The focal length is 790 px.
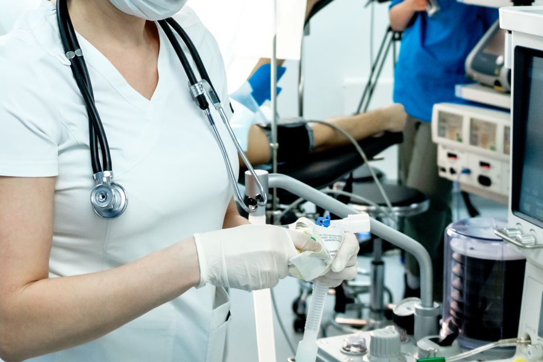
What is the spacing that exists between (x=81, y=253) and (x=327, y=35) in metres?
3.72

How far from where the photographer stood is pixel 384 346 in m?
1.31

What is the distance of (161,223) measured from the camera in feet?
3.38

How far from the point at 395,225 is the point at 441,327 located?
1310mm

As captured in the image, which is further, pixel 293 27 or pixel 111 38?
pixel 293 27

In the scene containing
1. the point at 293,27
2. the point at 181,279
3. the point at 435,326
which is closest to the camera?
the point at 181,279

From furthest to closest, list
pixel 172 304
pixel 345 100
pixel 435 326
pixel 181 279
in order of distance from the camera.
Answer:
pixel 345 100, pixel 435 326, pixel 172 304, pixel 181 279

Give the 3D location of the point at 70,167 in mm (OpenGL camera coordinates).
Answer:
(-245, 16, -964)

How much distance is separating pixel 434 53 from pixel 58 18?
2064 mm

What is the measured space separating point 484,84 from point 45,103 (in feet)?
6.34

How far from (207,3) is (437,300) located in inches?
51.8

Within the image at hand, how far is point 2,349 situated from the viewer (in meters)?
0.92

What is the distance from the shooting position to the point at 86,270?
3.31 feet

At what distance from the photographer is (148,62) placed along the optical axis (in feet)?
3.68

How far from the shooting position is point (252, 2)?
7.65 ft

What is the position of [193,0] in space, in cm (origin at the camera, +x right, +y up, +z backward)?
(-24, 55, -239)

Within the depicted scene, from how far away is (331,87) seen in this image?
4.63 metres

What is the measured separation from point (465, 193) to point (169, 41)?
99.0 inches

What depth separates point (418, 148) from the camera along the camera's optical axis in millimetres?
3075

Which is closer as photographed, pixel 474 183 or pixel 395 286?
pixel 474 183

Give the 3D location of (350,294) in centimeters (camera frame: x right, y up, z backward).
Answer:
(32, -46, -316)

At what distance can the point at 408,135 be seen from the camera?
3.11 metres

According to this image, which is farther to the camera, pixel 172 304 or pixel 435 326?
pixel 435 326
